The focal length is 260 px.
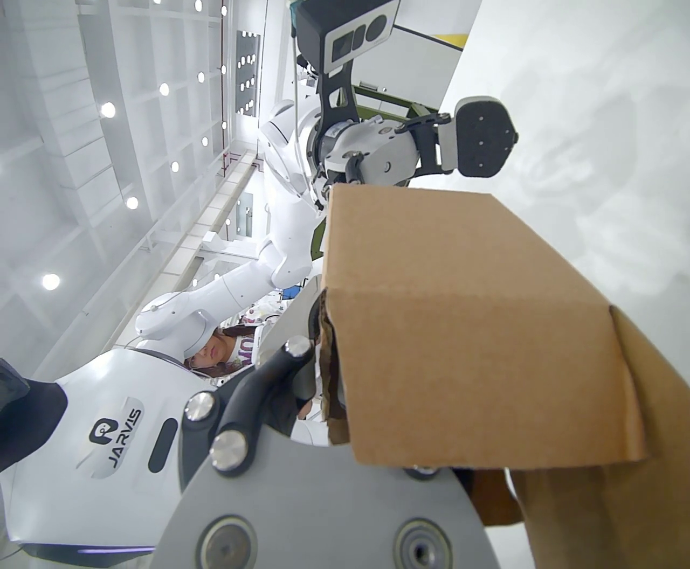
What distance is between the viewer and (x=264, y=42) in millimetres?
5579

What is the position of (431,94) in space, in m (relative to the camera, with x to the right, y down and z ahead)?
(0.531, -0.967, 1.388)

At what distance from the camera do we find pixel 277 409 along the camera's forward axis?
0.07 m

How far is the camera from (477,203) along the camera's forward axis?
113 millimetres

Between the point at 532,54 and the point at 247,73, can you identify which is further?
the point at 247,73

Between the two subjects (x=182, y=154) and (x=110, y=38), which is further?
(x=182, y=154)

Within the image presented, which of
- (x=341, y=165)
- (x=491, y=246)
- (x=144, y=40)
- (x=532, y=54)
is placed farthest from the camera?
(x=144, y=40)

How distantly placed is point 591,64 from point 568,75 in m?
0.03

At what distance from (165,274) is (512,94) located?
6.50 meters

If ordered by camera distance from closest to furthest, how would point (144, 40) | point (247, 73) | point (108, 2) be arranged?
point (108, 2), point (144, 40), point (247, 73)

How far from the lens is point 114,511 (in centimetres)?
27.2

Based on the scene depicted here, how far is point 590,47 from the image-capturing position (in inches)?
8.36

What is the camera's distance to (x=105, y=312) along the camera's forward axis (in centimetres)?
427.0

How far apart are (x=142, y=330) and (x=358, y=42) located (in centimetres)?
58.2

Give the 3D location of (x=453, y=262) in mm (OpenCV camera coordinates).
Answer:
(35, -2, 76)

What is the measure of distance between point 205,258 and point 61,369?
124.37 inches

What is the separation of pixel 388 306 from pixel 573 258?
10.27 inches

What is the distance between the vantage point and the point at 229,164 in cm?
712.3

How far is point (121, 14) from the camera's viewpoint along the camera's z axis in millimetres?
3433

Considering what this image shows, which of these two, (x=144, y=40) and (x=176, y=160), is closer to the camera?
(x=144, y=40)

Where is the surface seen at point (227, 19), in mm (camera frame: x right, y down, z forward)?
(-2484, -5668, 5527)

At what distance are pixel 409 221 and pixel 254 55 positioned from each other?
7.98 metres

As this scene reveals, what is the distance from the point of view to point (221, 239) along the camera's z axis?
6395 mm
